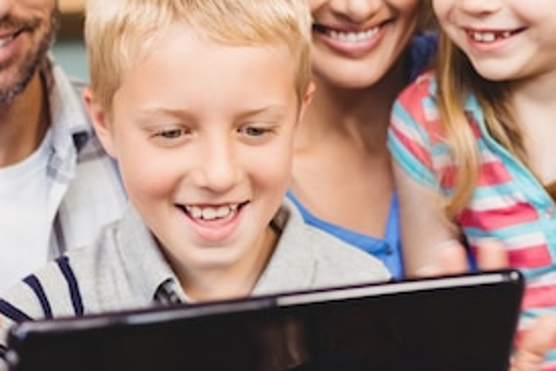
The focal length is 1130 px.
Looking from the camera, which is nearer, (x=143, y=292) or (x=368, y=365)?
(x=368, y=365)

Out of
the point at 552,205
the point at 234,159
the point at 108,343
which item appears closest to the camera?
the point at 108,343

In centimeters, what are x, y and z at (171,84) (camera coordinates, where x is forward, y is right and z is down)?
(115, -11, -10)

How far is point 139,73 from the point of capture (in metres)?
1.17

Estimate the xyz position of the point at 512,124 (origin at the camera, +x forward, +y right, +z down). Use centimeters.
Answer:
(148, 31, -8)

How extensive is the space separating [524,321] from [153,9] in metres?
0.61

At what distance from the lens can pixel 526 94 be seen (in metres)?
1.51

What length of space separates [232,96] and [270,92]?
47mm

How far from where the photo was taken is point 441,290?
860 mm

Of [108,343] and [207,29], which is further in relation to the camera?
[207,29]

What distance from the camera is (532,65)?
4.68ft

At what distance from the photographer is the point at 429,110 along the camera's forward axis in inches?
60.3

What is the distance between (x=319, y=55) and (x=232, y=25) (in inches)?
17.1

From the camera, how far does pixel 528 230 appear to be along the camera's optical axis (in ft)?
4.70

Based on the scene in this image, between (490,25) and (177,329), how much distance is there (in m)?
0.73

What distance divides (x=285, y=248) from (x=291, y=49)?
224mm

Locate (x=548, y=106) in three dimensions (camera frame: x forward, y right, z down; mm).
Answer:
(1498, 360, -105)

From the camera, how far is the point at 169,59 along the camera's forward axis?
1.15 metres

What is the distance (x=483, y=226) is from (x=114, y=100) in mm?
530

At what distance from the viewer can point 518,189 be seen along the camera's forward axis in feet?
4.73

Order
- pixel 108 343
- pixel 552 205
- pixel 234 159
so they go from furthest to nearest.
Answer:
pixel 552 205 > pixel 234 159 > pixel 108 343

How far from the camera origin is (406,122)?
1544 mm

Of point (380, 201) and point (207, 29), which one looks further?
point (380, 201)
